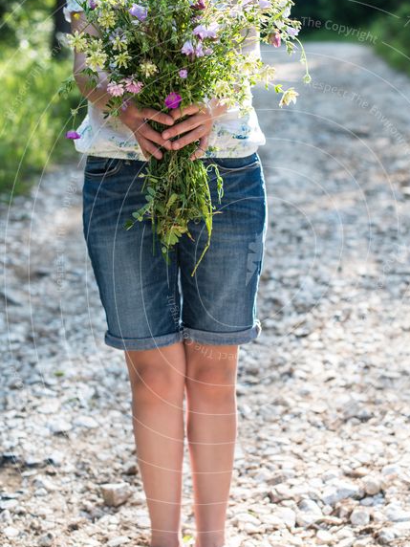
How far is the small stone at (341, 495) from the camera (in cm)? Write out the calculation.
Endpoints: (321, 498), (359, 488)
Actual size: about 14.5 cm
Size in pixels = sqrt((359 - 321)^2 + (498 - 488)^2) = 39 px
Focal length: about 840 px
Depth = focal length * actual size / size in pixels = 840 * 14.5 / 39 = 312.3 cm
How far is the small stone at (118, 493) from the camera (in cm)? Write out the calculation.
Endpoints: (100, 492), (132, 492)
Actual size: about 11.7 cm
Size in pixels = 132 - 100 = 32 px
Depth = focal length * actual size / size in pixels = 840 * 11.7 / 32 = 307.1 cm
